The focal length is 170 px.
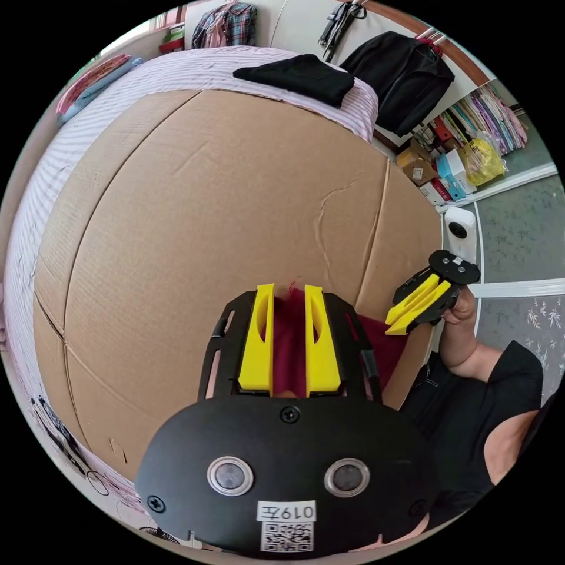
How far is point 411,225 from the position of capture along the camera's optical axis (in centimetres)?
38.6

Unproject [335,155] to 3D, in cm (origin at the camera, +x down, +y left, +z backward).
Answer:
(-34.9, -13.5, -34.4)

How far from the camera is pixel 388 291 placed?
356mm

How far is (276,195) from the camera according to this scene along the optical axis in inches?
12.26

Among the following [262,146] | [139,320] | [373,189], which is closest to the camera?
[139,320]

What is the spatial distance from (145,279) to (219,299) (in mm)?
163

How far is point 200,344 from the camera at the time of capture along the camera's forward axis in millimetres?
276

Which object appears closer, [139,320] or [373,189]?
[139,320]

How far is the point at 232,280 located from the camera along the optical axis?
291 mm

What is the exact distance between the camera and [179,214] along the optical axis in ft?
0.897

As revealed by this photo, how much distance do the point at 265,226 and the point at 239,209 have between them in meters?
0.063

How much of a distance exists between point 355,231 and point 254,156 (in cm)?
28.7

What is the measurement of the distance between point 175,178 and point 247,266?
266 millimetres

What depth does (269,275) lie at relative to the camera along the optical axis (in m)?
0.302

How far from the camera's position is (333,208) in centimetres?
33.4

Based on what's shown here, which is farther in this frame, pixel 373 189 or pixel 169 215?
pixel 373 189

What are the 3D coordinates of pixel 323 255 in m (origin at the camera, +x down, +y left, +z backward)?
(-0.064, -0.078, -0.326)

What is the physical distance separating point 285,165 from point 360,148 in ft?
0.896

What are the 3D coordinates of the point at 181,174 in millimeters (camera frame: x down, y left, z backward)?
(-249, 228, -273)

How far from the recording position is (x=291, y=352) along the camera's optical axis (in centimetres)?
28.0

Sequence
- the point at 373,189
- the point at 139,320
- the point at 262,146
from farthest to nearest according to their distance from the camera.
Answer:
the point at 373,189 → the point at 262,146 → the point at 139,320

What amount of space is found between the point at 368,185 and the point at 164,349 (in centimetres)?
61.0

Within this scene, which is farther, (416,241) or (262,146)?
(416,241)
